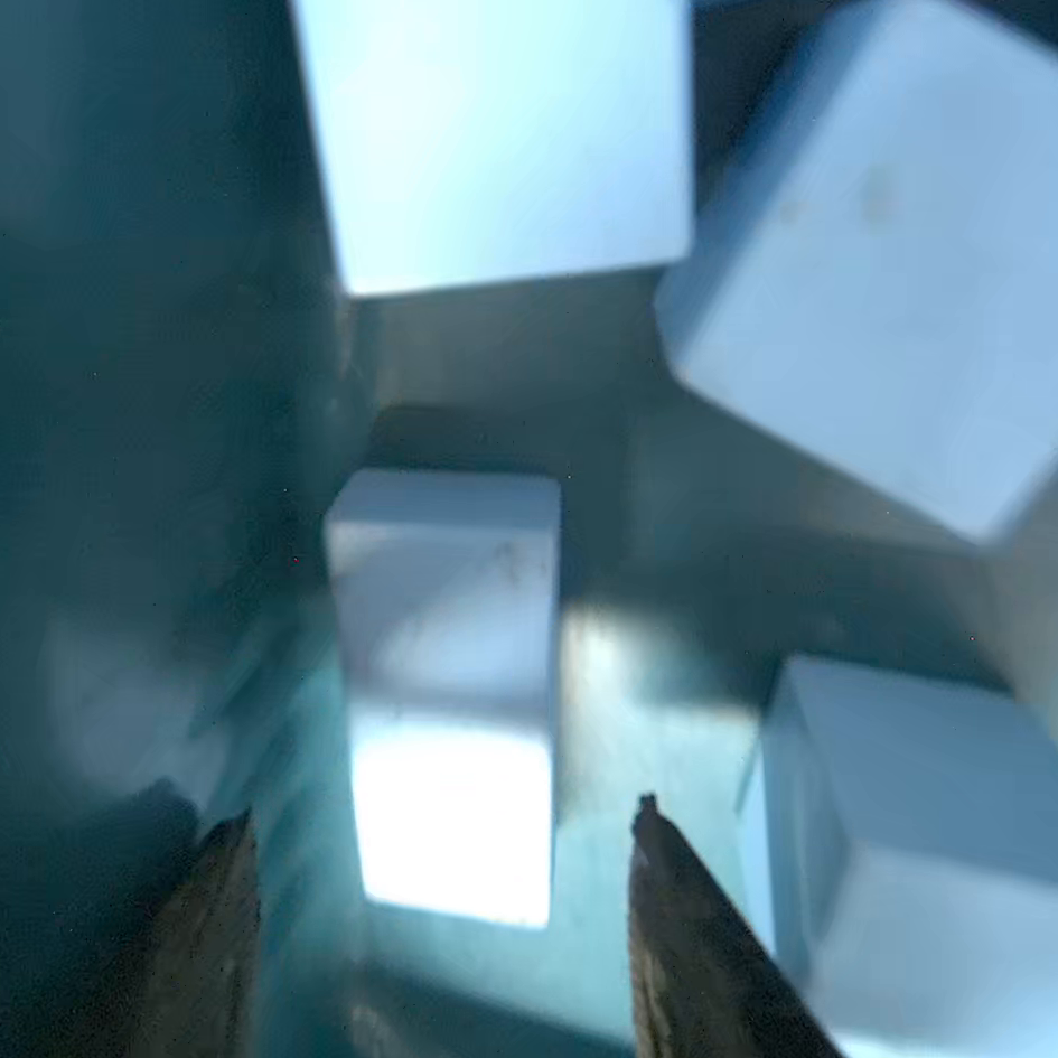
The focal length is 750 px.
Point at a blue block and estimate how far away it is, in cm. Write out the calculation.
Pixel: (452, 689)
Edges: (438, 912), (445, 474)
Size in the image = sqrt((445 - 438)**2 + (912 - 474)**2) = 438 px
Physical size ~ 6.1 cm
Depth = focal length * physical size / size in the image = 750 * 6.1 / 438 = 10.4 cm
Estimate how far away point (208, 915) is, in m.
0.07
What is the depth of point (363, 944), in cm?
13.9
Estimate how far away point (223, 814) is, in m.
0.09
